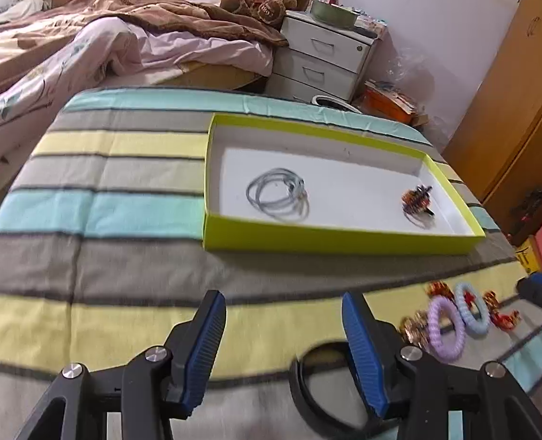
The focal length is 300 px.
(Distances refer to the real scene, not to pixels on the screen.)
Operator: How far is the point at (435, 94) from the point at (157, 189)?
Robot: About 1.658 m
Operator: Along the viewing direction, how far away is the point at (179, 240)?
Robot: About 0.206 m
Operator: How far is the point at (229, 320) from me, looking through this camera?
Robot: About 0.174 m
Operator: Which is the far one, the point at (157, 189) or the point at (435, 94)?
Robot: The point at (435, 94)
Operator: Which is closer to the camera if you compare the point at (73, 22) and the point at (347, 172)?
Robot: The point at (347, 172)
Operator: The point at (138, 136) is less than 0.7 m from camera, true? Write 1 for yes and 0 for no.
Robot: 1
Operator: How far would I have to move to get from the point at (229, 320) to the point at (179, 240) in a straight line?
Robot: About 0.070 m
